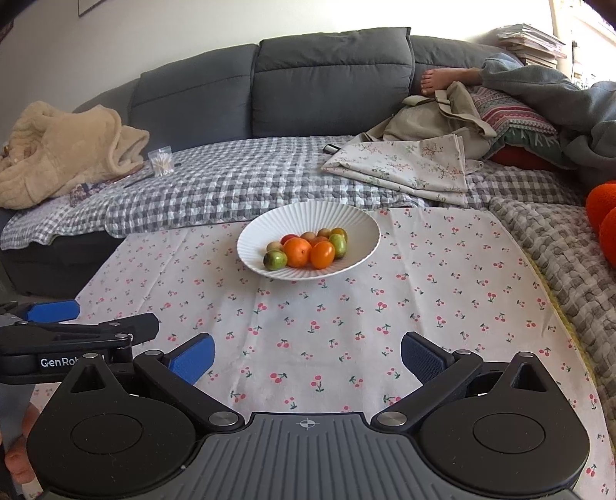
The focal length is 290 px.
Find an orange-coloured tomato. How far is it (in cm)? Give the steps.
Position in the image: (322, 254)
Edge pixels: (310, 255), (334, 255)
Apparent size = 334 − 310 = 24 px
Real size ≈ 3.3 cm
Distance from the camera = focal length × real size ÷ apparent size = 290 × 3.3 ÷ 24 = 39.9 cm
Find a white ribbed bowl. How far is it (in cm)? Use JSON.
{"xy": [270, 227], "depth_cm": 47.9}
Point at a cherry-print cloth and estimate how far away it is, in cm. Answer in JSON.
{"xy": [385, 308], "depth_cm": 34.9}
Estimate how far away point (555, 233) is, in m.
0.329
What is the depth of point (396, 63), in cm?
78.7
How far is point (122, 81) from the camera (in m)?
1.038
